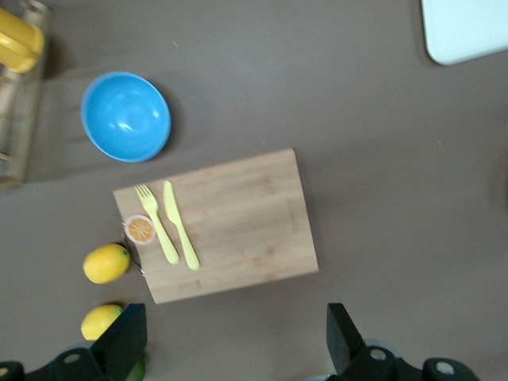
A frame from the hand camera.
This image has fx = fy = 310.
<question>To pick up the cutting board at pixel (242, 206), how wide is it across? Give it in cm. Leave out the unit.</question>
<answer>32.1</answer>
